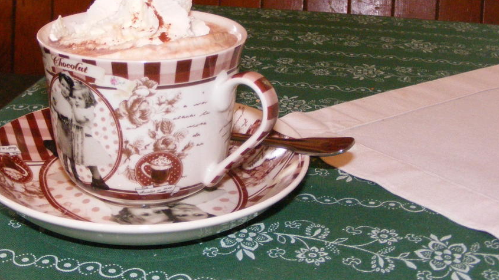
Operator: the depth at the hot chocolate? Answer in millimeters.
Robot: 491
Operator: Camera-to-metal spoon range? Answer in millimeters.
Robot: 527
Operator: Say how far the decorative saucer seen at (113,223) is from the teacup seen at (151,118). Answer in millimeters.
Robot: 53
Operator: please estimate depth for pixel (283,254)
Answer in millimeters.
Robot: 466
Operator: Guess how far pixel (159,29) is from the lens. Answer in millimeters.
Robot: 494
